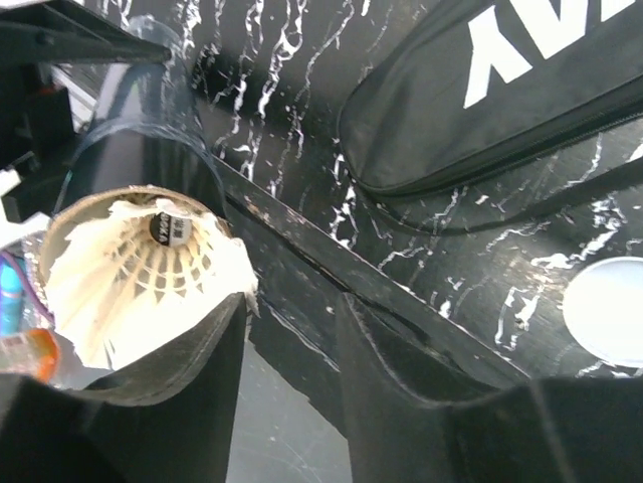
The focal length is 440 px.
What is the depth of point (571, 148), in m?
0.269
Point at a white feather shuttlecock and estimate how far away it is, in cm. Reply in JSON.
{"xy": [140, 273], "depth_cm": 15.7}
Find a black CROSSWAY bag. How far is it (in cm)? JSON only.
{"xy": [522, 91], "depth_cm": 27.3}
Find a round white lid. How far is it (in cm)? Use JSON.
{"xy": [635, 311], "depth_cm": 25.7}
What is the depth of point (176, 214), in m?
0.143
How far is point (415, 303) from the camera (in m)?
0.348
